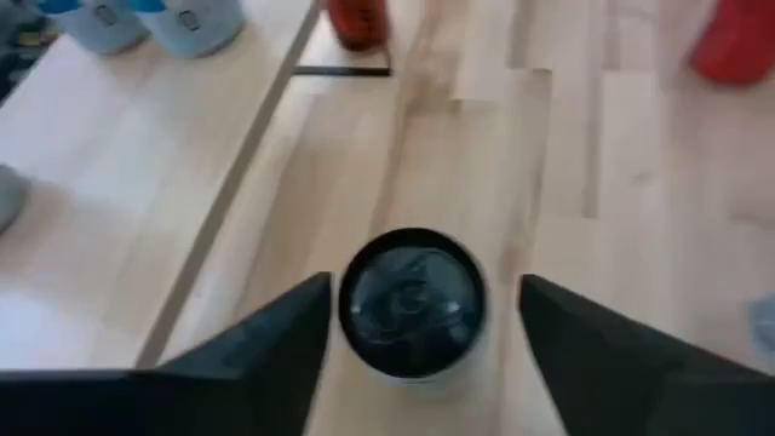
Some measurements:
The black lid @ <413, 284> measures 5cm across.
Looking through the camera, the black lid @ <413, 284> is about 14cm away.
